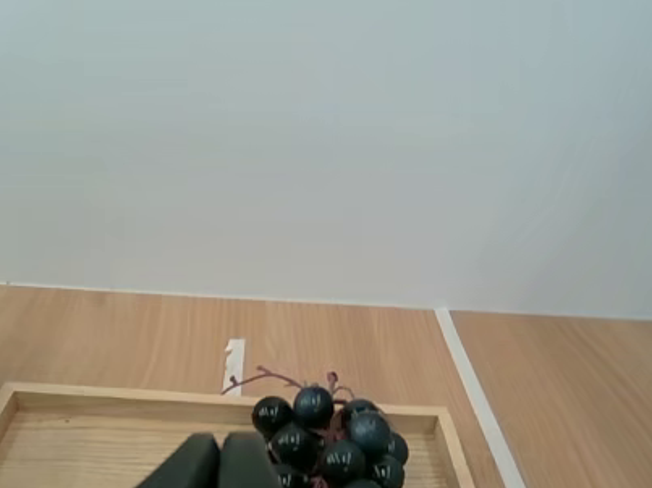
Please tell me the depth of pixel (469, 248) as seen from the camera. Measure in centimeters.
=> 49.8 centimeters
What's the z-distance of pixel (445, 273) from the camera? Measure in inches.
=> 19.9 inches
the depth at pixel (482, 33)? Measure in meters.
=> 0.427 meters
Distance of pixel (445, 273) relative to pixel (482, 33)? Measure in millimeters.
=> 181 millimeters
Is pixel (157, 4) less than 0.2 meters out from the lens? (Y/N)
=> N
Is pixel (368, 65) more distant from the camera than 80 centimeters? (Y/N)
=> N
